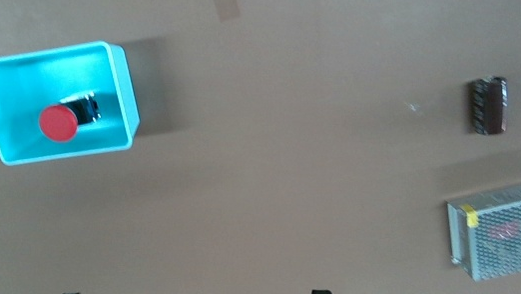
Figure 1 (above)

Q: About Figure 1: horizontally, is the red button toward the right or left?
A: Left
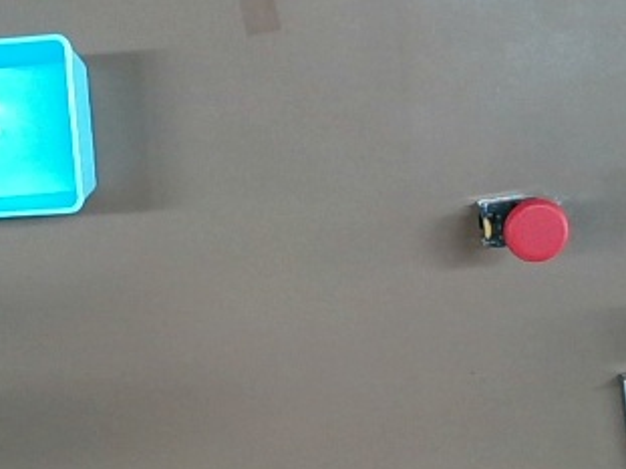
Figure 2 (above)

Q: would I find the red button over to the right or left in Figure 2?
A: Right
